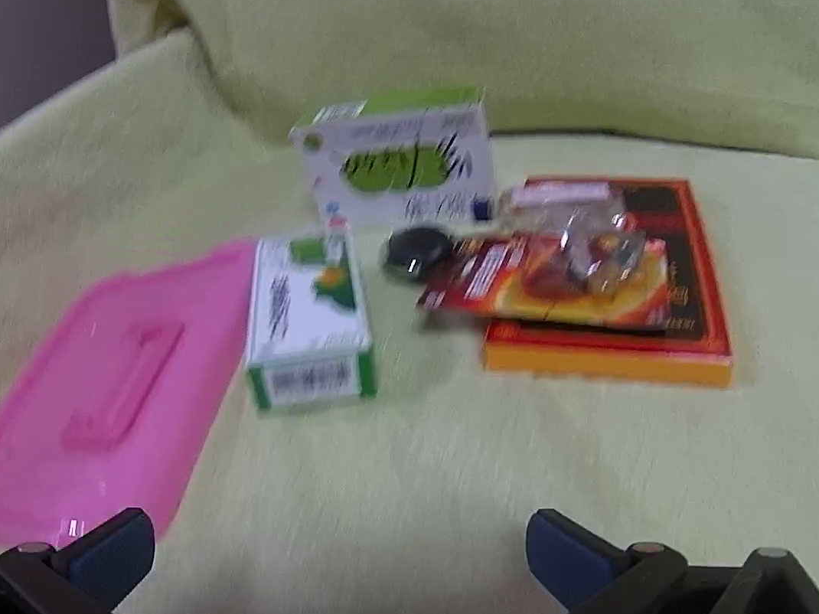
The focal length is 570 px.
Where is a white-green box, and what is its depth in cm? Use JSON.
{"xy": [307, 335], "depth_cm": 25.7}
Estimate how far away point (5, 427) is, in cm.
33.1
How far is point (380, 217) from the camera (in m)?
0.377
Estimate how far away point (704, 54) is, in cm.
32.0
